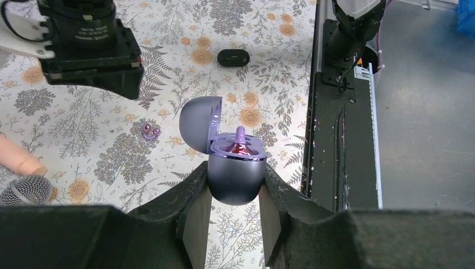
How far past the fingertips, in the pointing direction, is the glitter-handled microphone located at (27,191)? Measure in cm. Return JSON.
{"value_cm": 6.7}

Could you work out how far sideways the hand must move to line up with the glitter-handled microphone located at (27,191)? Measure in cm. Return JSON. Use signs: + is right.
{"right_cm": -28.2}

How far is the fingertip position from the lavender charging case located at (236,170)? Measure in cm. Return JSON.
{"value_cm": 4.6}

